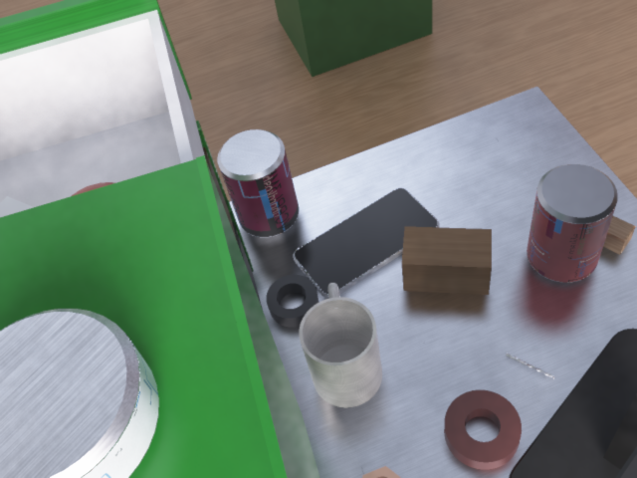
[INFO] the block at (618,235) depth value: 760 mm
[INFO] the can at (259,182)/pixel (205,411) farther from lens: the can at (259,182)
[INFO] the mug at (339,342) z distance from camera: 745 mm
